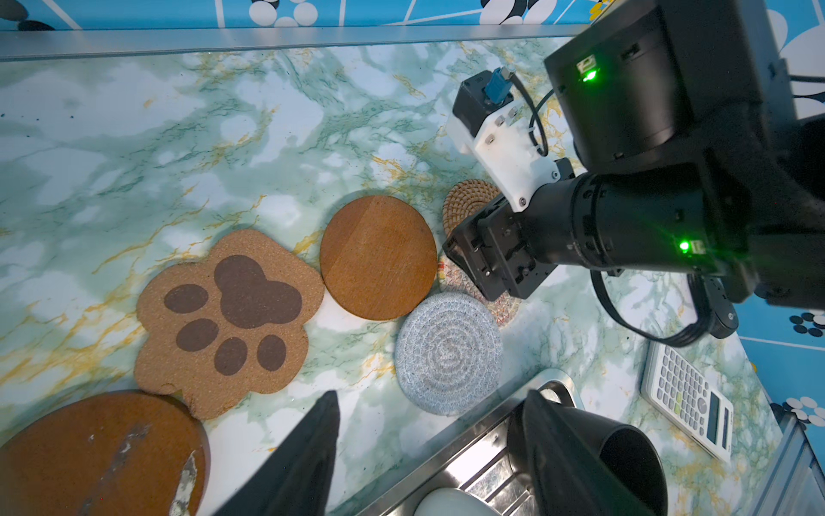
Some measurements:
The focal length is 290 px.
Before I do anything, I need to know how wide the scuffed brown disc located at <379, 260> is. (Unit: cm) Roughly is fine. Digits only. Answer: 11
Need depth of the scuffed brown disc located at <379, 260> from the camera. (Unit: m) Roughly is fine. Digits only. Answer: 0.27
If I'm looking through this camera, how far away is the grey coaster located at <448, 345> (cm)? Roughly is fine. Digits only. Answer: 29
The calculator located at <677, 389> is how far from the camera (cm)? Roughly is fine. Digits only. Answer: 38
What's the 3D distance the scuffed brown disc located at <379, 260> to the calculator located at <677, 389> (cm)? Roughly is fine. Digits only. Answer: 42
